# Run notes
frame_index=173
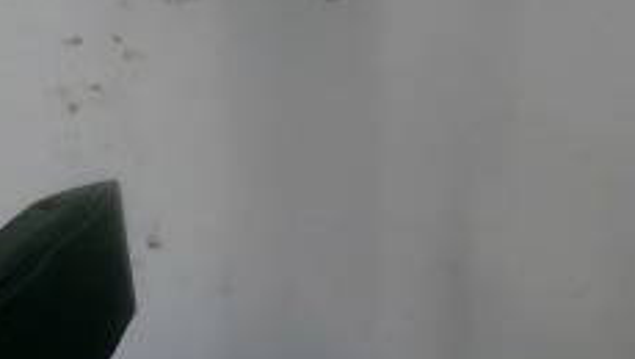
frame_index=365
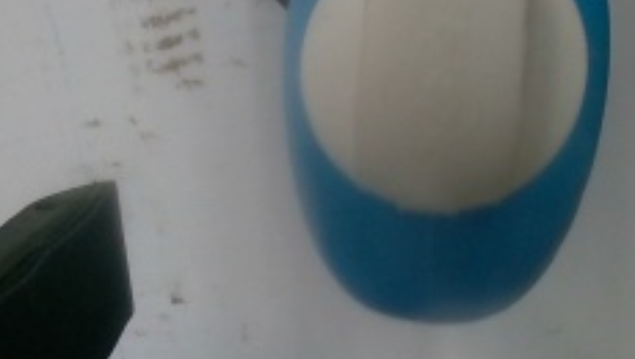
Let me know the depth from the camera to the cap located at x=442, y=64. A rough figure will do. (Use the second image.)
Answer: 0.07 m
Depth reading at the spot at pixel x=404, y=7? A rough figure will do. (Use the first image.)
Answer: 0.25 m
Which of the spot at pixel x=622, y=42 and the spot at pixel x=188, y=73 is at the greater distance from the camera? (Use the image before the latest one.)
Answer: the spot at pixel x=188, y=73
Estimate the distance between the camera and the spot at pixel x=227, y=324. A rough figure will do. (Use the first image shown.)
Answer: 0.29 m
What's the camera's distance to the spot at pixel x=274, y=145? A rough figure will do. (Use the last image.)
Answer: 0.30 m
